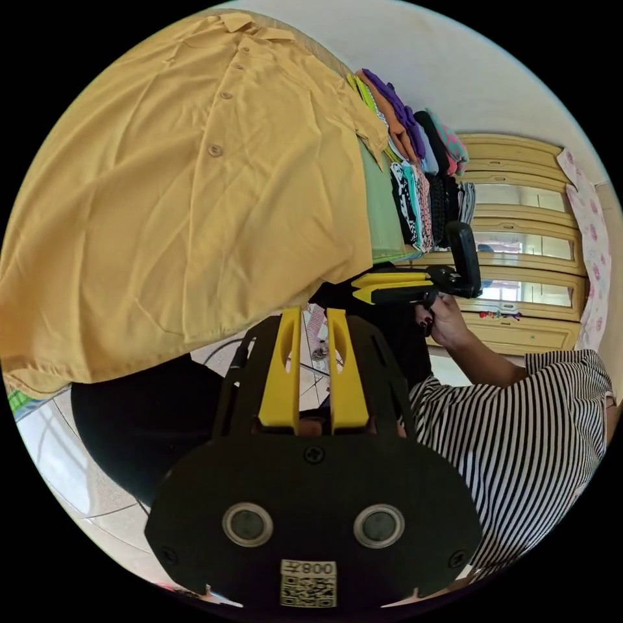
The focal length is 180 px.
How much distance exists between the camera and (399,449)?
4.6cm

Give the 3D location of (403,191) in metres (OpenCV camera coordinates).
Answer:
(0.356, -0.499, 0.566)

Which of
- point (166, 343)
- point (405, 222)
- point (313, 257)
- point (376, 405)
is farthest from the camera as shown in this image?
point (405, 222)

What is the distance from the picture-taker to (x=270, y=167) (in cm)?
17.8

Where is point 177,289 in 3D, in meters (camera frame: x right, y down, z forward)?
(-0.121, -0.025, 0.134)

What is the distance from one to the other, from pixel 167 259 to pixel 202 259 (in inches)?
1.30

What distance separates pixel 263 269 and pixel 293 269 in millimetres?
44

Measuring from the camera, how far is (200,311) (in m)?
0.15

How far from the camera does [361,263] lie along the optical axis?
33.9 centimetres

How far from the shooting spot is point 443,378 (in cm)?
148.9

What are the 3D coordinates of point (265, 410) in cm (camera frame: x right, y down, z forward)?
(-1.9, 3.6, 6.5)

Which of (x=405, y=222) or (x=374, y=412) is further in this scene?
(x=405, y=222)

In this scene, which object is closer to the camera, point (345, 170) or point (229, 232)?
point (229, 232)

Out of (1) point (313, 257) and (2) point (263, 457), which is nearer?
(2) point (263, 457)

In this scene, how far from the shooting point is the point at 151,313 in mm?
121

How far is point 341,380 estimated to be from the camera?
0.252 feet

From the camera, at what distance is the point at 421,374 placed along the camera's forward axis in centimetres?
36.3

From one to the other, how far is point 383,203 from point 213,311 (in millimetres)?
559

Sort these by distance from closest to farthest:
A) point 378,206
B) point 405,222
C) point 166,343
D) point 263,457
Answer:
point 263,457, point 166,343, point 378,206, point 405,222

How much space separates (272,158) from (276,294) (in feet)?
0.59

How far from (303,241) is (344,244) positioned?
96 mm

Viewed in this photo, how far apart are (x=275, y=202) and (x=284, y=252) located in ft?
0.21

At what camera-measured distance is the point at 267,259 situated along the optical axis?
0.635ft
